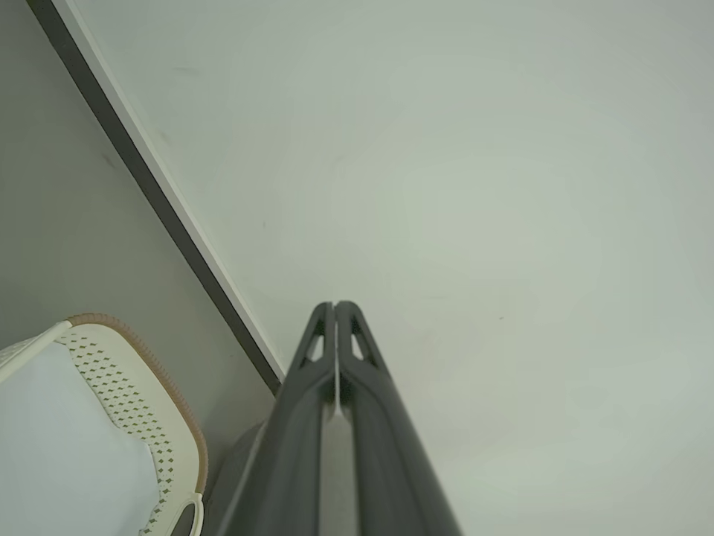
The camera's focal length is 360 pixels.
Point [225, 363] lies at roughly 82.0 centimeters from the camera.
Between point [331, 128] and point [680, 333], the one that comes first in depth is point [331, 128].
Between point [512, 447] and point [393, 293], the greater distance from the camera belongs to point [512, 447].
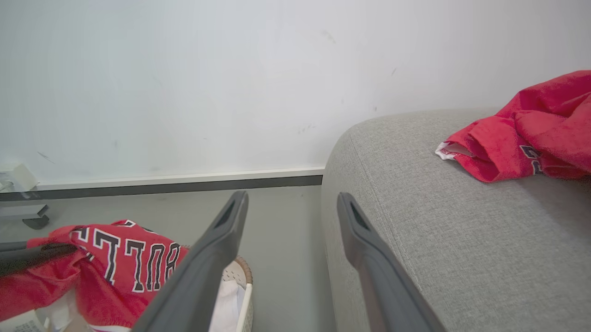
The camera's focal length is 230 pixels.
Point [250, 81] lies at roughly 56.8 centimeters from the camera.
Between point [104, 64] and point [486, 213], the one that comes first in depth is point [486, 213].
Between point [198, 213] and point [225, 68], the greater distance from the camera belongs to point [198, 213].
